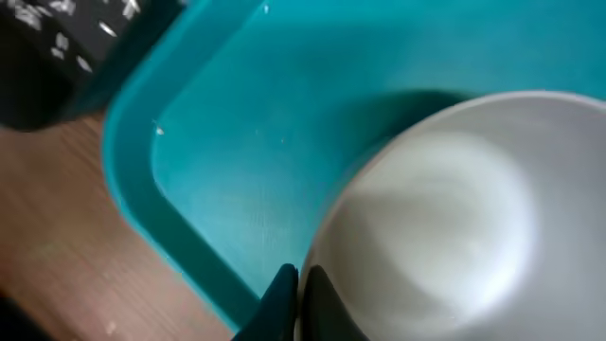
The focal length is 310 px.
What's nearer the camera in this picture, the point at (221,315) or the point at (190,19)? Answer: The point at (190,19).
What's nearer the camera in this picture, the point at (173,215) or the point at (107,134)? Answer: The point at (107,134).
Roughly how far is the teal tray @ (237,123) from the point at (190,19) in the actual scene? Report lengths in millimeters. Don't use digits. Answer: Forty-eight millimetres.
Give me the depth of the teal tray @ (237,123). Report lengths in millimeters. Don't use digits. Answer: One hundred forty-nine millimetres.
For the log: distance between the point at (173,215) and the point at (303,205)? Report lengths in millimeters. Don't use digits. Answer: Seventy millimetres.
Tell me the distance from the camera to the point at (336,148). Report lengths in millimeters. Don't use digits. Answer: One hundred forty-five millimetres.
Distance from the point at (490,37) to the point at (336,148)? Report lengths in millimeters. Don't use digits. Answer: Seventy-eight millimetres.
